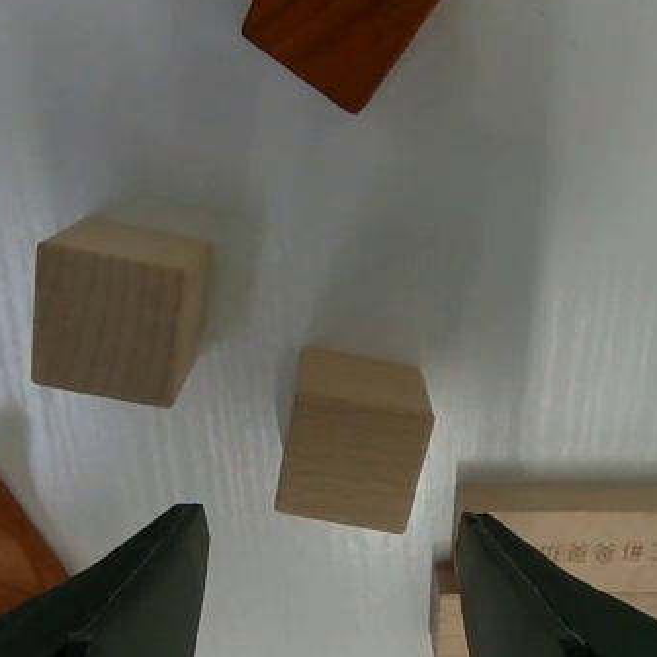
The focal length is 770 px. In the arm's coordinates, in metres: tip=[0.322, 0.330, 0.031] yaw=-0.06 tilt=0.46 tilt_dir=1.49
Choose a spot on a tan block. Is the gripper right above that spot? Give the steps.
Tan block: at (622, 536)
Spot straight below the gripper: (324, 484)
Gap right in the image ~ 0.073 m
Gap up in the image ~ -0.023 m
Image right, in the arm's axes = (cos(yaw), sin(yaw)) = (cos(-0.06), sin(-0.06)) = (0.998, -0.060)
Image up, in the arm's axes = (-sin(yaw), cos(yaw)) = (0.060, 0.998)
Move = gap right * image right + gap up * image up = 0.073 * (0.998, -0.060) + (-0.023) * (0.060, 0.998) = (0.071, -0.027) m
Target = tip + move = (0.322, 0.330) + (0.071, -0.027) = (0.393, 0.303) m
Distance to move = sqrt(0.071**2 + (-0.027)**2) = 0.076 m
Lined up (within 0.02 m)? 0.076 >= 0.02, so no
